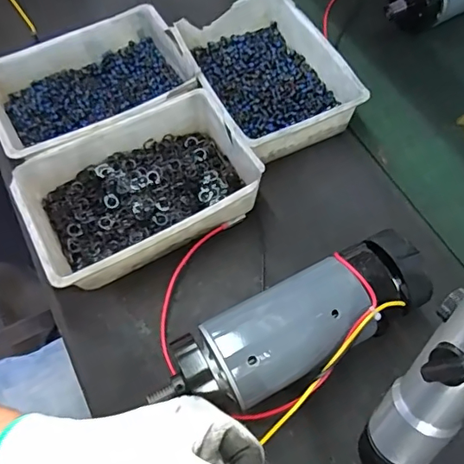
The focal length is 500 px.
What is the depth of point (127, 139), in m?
0.436
